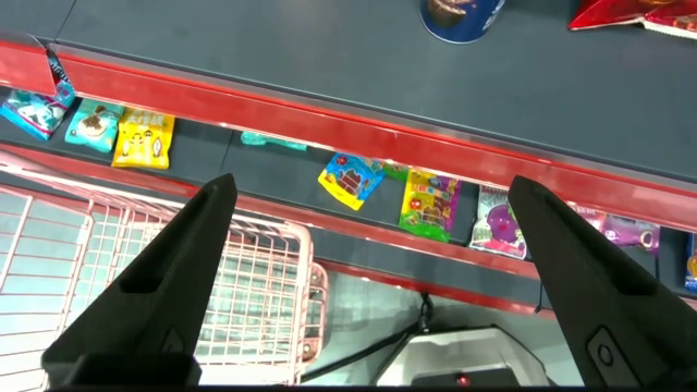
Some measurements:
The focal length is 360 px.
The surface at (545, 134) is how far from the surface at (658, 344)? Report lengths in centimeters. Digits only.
27

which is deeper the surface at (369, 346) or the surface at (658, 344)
surface at (369, 346)

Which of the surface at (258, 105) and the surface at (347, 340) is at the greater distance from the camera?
surface at (347, 340)

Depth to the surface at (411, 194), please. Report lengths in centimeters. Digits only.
69

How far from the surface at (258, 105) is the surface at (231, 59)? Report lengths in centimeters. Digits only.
5

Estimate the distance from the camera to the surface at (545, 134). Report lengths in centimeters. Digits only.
30

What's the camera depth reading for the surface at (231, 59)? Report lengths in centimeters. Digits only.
31

